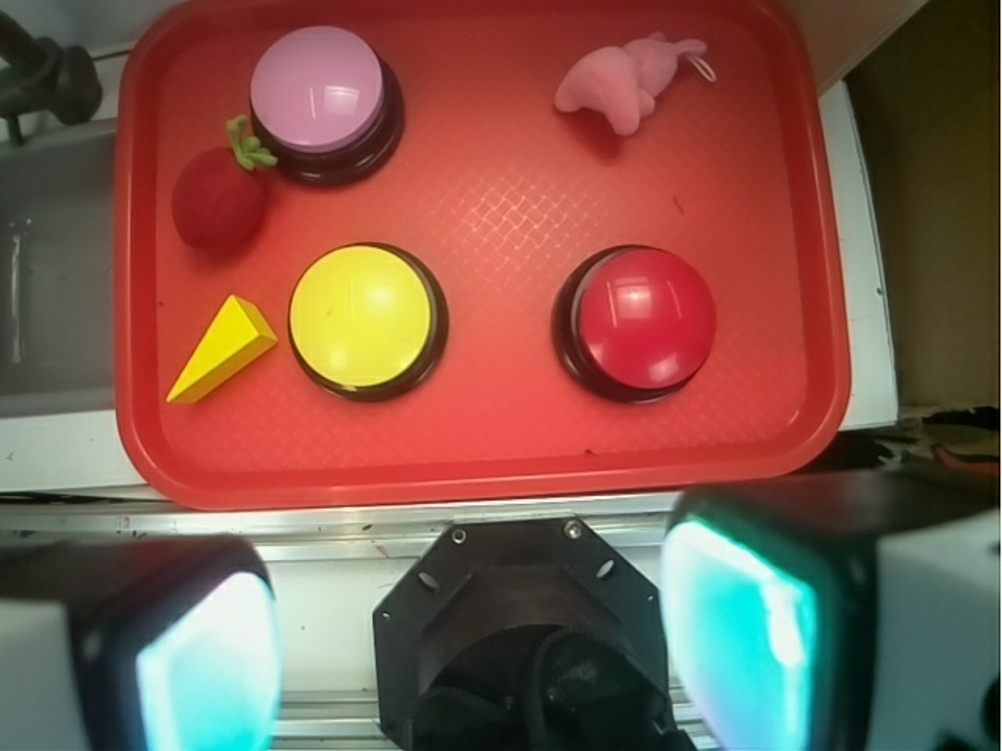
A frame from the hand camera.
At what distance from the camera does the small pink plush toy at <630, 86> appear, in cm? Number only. 27.0
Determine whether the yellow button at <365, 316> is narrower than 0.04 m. No.
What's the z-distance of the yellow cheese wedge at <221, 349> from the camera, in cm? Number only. 27.1
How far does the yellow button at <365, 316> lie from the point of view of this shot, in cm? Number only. 26.1
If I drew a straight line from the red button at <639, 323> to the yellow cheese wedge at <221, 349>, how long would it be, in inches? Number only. 8.6
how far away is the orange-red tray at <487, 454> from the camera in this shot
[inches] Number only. 11.3
